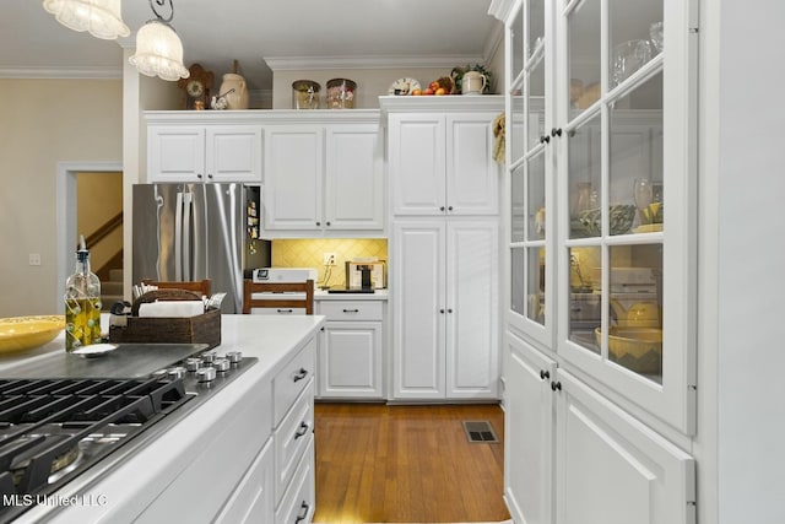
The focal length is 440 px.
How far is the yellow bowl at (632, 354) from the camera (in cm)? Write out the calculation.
Endpoints: (608, 350), (662, 350)
True size ≈ 11.6 cm
Apparent size = 662 - 608 = 54 px
Distance = focal length × true size / apparent size = 440 × 11.6 / 54 = 94.5 cm
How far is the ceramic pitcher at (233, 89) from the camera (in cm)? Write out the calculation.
Endpoints: (233, 73), (233, 110)
True size ≈ 32.7 cm
Apparent size = 110 - 73 = 37 px
Distance = focal length × true size / apparent size = 440 × 32.7 / 37 = 388.9 cm
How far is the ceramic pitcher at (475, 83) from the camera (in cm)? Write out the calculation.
Endpoints: (461, 83), (486, 83)
True size ≈ 19.8 cm
Apparent size = 486 - 461 = 25 px
Distance = focal length × true size / apparent size = 440 × 19.8 / 25 = 348.5 cm
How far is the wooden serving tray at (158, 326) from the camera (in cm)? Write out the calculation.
Endpoints: (111, 314), (221, 320)
True size ≈ 31.8 cm
Apparent size = √((221 - 111)² + (320 - 314)²) = 110 px
Distance = focal length × true size / apparent size = 440 × 31.8 / 110 = 127.2 cm
